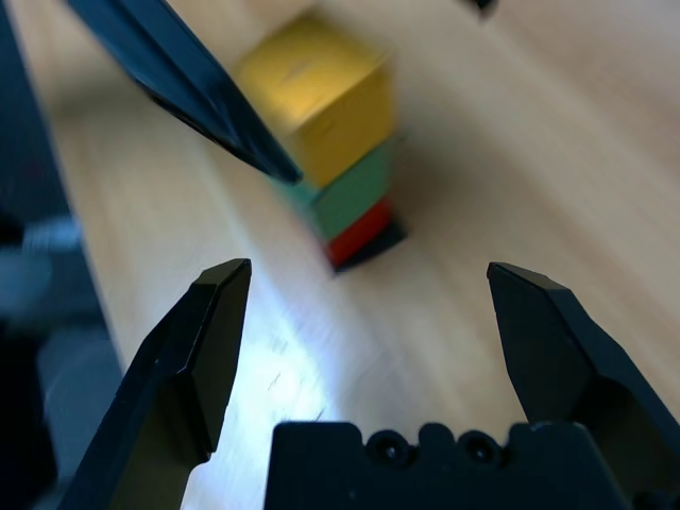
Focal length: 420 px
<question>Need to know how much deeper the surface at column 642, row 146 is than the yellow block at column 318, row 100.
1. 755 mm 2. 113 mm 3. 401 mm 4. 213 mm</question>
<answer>2</answer>
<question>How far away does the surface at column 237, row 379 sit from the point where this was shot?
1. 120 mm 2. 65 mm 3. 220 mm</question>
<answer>3</answer>
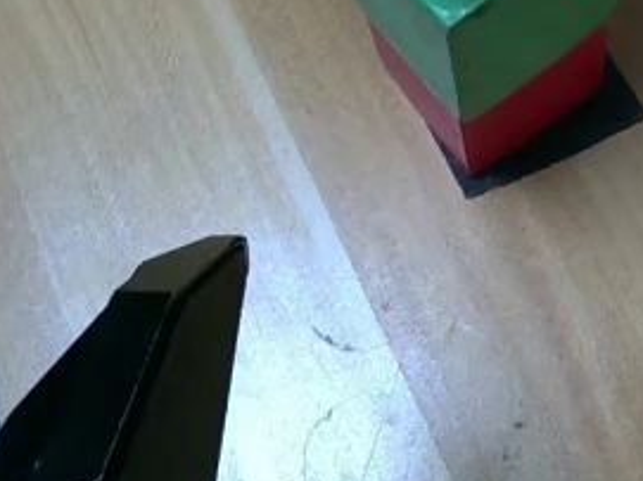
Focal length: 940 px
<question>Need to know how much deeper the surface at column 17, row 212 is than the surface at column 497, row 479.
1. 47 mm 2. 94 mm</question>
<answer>1</answer>
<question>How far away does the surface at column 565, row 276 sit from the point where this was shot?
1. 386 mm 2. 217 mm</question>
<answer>2</answer>
